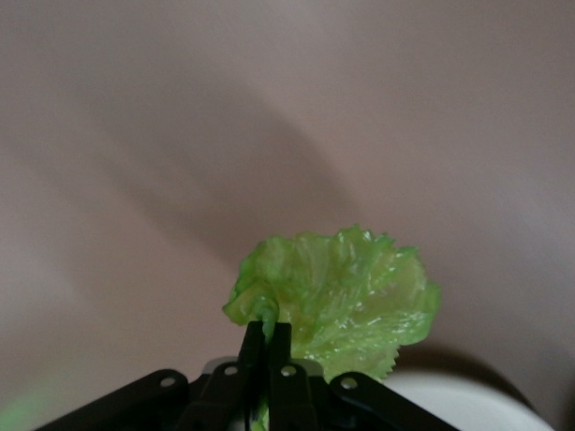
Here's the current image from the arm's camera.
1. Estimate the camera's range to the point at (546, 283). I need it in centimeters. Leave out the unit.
25.3
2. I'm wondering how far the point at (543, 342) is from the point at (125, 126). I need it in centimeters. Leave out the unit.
36.2
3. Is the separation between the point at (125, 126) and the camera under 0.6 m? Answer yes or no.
Yes.
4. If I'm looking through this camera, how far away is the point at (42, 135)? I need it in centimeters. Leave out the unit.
31.2
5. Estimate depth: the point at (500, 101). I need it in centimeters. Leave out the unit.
23.1
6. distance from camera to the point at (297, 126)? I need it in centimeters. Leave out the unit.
26.3
